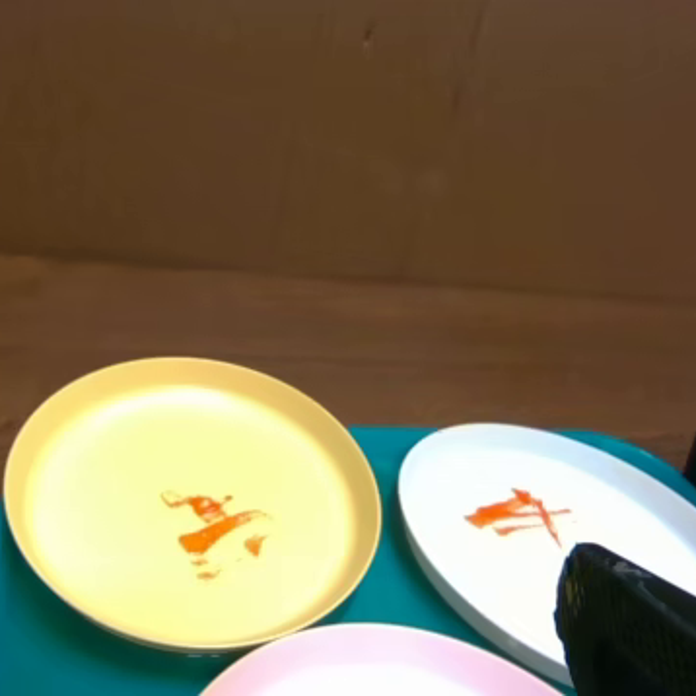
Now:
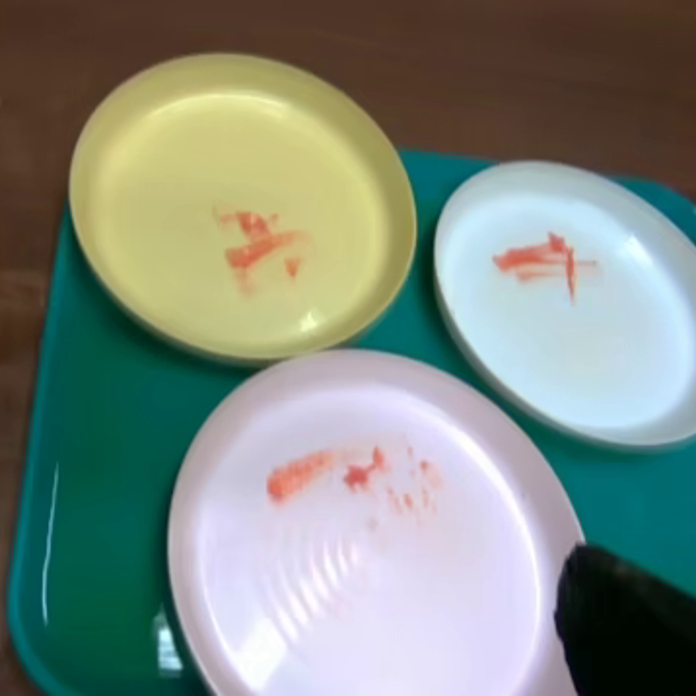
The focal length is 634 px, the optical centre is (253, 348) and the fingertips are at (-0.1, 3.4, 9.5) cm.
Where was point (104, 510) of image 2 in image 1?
out of view
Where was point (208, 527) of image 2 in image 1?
out of view
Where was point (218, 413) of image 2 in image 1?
out of view
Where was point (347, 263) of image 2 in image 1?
[313, 536]
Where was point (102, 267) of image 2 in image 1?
[41, 568]
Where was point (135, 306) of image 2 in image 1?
[81, 605]
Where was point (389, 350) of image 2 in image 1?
[378, 621]
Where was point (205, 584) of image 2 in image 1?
out of view
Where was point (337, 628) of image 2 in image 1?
out of view
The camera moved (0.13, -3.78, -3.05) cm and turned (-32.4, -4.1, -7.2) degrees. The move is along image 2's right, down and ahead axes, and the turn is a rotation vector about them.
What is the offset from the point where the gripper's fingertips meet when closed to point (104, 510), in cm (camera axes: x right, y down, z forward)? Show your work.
Same point in image 1: out of view, so can't triangulate
Depth ≈ 27.7 cm
Right of the camera = (x - centre x) * depth / focal length = (104 - 253) * 27.7 / 634 = -6.5 cm
Down from the camera = (y - centre y) * depth / focal length = (510 - 348) * 27.7 / 634 = 7.1 cm
From the fingertips = (right, down, depth) - fingertips = (-6.5, 7.1, 27.7) - (-0.1, 3.4, 9.5) = (-6.4, 3.7, 18.2) cm
Between the fingers? no
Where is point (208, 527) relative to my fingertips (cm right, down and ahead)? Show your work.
Same point in image 1: out of view, so can't triangulate
Depth ≈ 27.2 cm
Right of the camera = (x - centre x) * depth / focal length = (208 - 253) * 27.2 / 634 = -1.9 cm
Down from the camera = (y - centre y) * depth / focal length = (527 - 348) * 27.2 / 634 = 7.7 cm
From the fingertips = (right, down, depth) - fingertips = (-1.9, 7.7, 27.2) - (-0.1, 3.4, 9.5) = (-1.8, 4.3, 17.7) cm
Between the fingers? no
